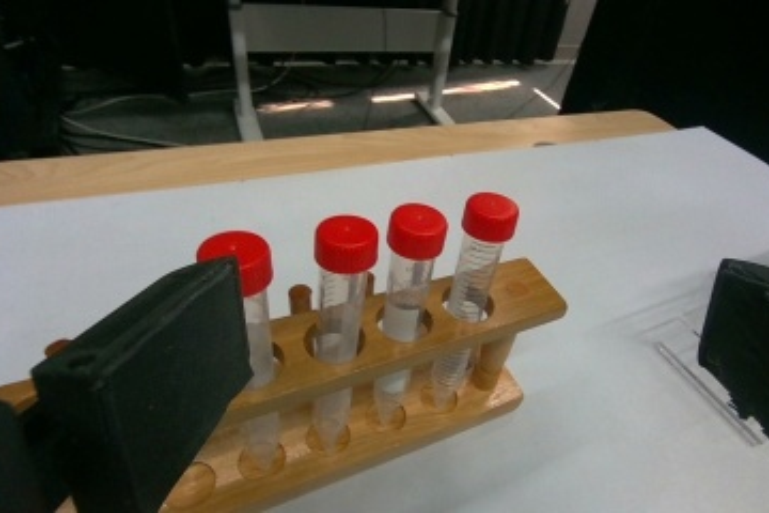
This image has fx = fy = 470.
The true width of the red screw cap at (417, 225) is 2 cm.
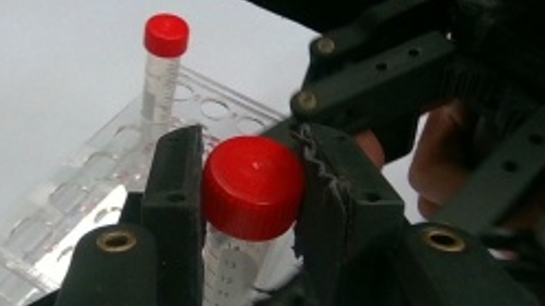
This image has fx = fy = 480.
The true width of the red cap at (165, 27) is 2 cm.
